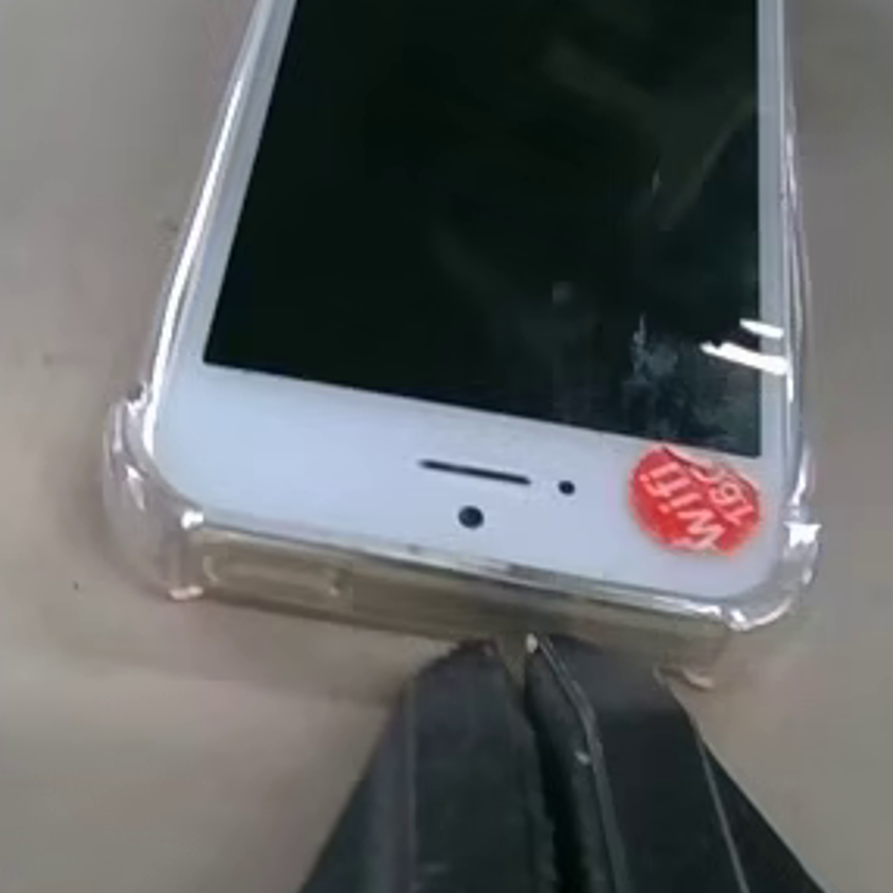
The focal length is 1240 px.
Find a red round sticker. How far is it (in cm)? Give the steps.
Pixel: (697, 501)
Edges: (627, 482), (757, 528)
Span in the image = √((757 - 627)² + (528 - 482)²) = 138 px
Actual span ≈ 1.2 cm
Distance from the camera = focal length · actual span / span in the image = 1240 · 1.2 / 138 = 10.8 cm
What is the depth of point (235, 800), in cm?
9.8
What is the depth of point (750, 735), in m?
0.107
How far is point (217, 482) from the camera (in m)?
0.099
